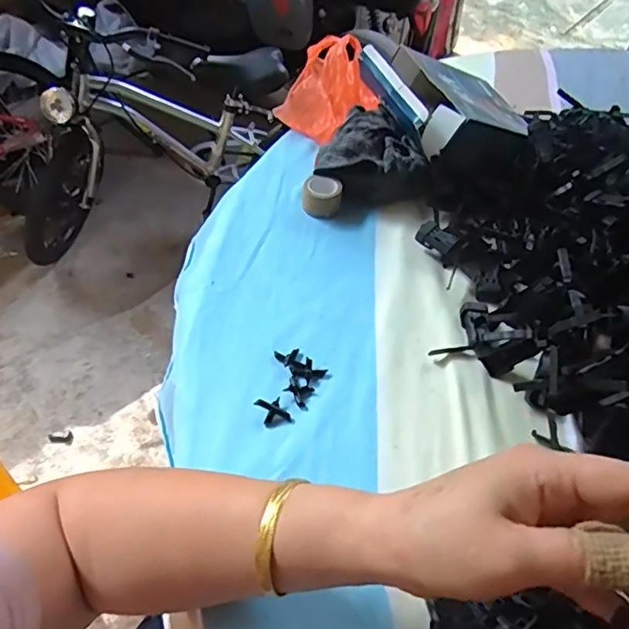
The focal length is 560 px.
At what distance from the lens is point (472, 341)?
0.44 m

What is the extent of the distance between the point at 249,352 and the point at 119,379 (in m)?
1.08

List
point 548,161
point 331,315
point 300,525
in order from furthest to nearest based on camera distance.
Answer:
point 548,161 → point 331,315 → point 300,525

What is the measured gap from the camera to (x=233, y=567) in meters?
0.27

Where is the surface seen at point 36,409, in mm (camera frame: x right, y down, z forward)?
(-676, 232, 1355)

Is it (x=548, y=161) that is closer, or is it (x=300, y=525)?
(x=300, y=525)

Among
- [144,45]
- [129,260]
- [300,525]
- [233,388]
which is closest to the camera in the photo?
[300,525]

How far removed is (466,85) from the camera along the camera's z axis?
0.60 metres

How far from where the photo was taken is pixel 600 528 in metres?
0.21

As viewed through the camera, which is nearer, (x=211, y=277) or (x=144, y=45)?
(x=211, y=277)

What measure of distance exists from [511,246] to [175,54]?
1.04 meters

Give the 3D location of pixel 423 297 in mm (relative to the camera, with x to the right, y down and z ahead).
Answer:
(93, -14, 475)

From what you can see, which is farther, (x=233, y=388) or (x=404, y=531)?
(x=233, y=388)

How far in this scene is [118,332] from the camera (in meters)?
1.51

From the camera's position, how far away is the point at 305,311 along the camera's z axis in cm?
46.2

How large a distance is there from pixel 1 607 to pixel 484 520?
0.21 m

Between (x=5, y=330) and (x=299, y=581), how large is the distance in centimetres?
152.4

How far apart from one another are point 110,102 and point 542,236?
1.25m

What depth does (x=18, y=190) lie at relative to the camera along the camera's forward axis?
1818 millimetres

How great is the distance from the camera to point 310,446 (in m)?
0.38

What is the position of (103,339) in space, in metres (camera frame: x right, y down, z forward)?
(-0.567, 0.068, 1.499)

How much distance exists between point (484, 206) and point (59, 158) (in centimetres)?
129.8

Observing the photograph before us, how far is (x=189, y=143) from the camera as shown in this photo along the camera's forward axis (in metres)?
1.62
